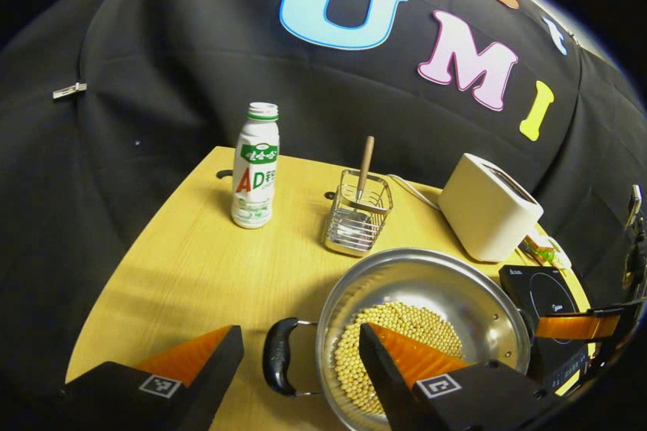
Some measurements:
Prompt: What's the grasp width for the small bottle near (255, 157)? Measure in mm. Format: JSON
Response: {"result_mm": 53}

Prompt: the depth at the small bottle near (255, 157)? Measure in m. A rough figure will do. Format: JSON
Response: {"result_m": 0.29}

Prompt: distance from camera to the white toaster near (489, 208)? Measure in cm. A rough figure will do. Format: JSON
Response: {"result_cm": 37}

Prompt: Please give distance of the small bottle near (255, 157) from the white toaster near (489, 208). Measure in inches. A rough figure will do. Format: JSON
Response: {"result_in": 17}

